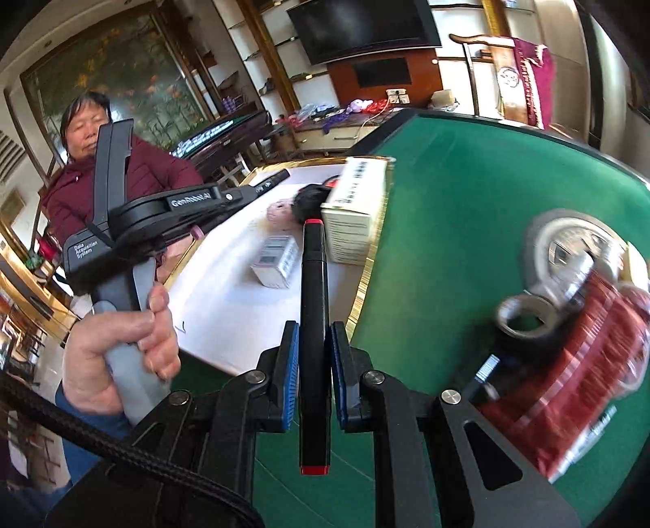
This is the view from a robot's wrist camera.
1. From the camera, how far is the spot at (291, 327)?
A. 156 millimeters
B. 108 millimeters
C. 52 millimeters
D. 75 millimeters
B
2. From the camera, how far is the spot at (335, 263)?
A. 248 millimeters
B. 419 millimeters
A
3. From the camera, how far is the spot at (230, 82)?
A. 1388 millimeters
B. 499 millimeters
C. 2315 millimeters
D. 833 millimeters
C
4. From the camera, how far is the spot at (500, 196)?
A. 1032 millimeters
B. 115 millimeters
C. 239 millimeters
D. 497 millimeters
C
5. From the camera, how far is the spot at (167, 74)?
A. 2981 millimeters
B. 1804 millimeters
B
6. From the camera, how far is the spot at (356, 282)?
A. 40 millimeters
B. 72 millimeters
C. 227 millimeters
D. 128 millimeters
C
